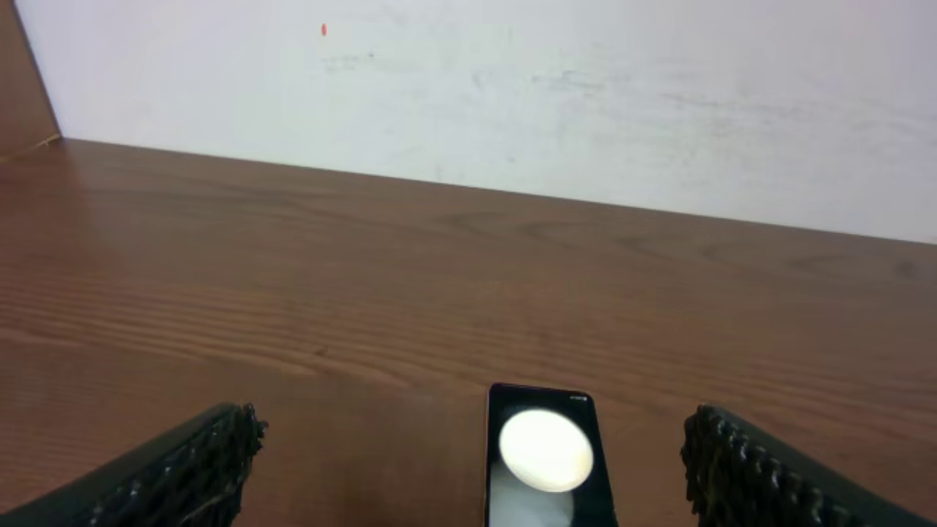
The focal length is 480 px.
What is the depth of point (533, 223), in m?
0.543
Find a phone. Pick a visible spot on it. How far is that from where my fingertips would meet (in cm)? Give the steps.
Where the fingertips would meet: at (466, 432), depth ≈ 9.5 cm
Phone: at (548, 488), depth ≈ 25.5 cm
Forward = object depth − fingertip depth = 25.5 − 9.5 = 16.0 cm
Right of the fingertips ≈ 4.2 cm
Down from the fingertips ≈ 8.7 cm
Distance = √(forward² + right² + down²) = √(16.0² + 4.2² + 8.7²) = 18.7 cm
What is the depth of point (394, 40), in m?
0.526
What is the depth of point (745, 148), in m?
0.574
